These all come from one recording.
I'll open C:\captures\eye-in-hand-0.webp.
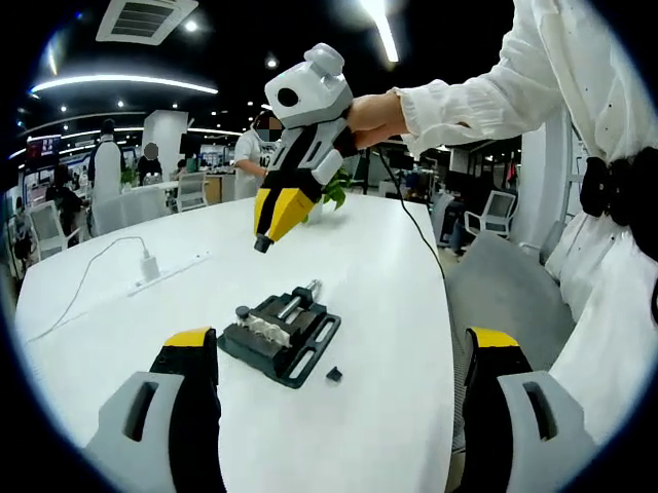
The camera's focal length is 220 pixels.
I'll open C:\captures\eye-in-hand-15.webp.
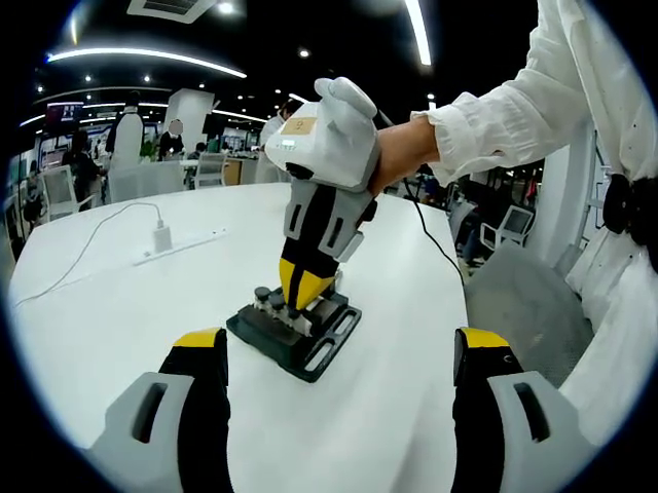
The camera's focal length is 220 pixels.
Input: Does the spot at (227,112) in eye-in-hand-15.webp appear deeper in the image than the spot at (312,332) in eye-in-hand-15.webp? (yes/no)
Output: Yes.
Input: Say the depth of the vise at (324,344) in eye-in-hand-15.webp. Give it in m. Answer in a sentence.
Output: The vise at (324,344) in eye-in-hand-15.webp appears at a camera distance of 0.251 metres.
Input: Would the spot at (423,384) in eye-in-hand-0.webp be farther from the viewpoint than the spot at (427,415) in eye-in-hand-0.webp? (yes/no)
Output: Yes.
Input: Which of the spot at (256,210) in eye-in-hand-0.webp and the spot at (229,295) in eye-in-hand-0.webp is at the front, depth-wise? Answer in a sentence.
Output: Between the spot at (256,210) in eye-in-hand-0.webp and the spot at (229,295) in eye-in-hand-0.webp, the lens is nearest to the spot at (256,210) in eye-in-hand-0.webp.
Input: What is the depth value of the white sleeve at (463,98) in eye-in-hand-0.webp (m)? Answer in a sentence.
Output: The range from the camera to the white sleeve at (463,98) in eye-in-hand-0.webp is 0.193 metres.
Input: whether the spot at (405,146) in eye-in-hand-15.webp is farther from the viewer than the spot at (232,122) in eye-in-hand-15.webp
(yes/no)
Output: No.
